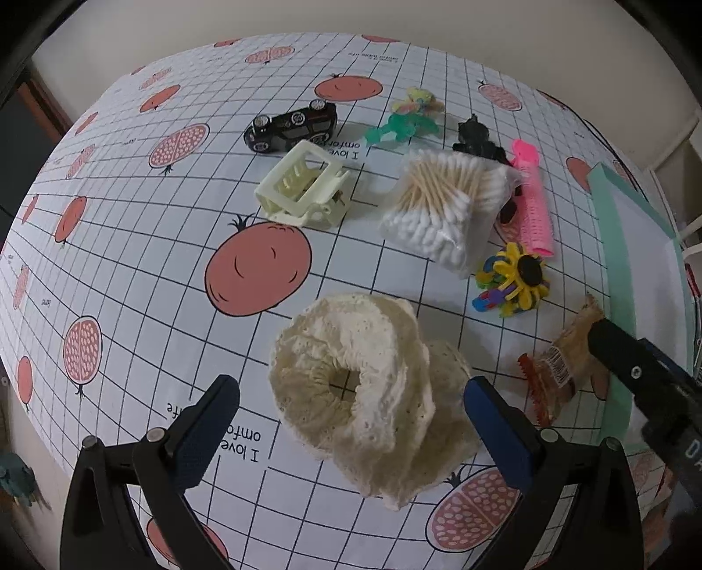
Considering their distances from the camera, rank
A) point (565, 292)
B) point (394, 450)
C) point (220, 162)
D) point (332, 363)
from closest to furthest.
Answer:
point (394, 450)
point (332, 363)
point (565, 292)
point (220, 162)

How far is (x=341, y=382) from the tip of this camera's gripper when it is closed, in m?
0.01

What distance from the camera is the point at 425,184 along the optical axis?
13.5cm

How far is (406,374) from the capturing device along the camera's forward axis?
0.10m

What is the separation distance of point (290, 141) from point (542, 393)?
0.24m

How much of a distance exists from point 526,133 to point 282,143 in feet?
0.88

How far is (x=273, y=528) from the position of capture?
0.12 metres

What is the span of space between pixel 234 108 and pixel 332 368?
10.70 inches

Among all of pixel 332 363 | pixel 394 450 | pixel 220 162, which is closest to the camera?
pixel 394 450

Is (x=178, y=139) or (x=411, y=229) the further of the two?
(x=178, y=139)

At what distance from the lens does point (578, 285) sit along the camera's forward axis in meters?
0.16

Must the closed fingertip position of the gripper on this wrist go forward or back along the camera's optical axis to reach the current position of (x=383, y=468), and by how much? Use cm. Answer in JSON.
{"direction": "back", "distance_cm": 3.0}

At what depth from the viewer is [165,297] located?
15.2 cm

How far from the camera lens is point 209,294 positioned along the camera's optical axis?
0.15 meters

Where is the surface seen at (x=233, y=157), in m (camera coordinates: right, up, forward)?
(-0.097, 0.121, 0.186)

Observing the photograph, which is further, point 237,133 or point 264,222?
point 237,133

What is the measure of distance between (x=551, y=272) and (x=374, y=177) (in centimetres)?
15.4

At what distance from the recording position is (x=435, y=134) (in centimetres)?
19.8

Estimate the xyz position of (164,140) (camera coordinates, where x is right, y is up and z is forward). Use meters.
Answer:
(-0.198, 0.172, 0.198)

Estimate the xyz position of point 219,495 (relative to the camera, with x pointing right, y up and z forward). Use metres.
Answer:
(-0.080, -0.119, 0.119)

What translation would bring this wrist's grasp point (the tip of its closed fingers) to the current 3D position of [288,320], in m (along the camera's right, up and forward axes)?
(-0.035, 0.024, 0.020)

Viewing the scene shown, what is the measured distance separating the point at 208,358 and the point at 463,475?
169 millimetres

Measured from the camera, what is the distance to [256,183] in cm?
17.8

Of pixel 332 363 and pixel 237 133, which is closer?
pixel 332 363

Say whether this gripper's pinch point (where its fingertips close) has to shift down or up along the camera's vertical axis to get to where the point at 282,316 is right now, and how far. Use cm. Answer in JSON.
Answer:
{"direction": "up", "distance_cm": 2.7}

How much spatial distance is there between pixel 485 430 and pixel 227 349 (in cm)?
13.8

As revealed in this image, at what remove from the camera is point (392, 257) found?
0.536 feet
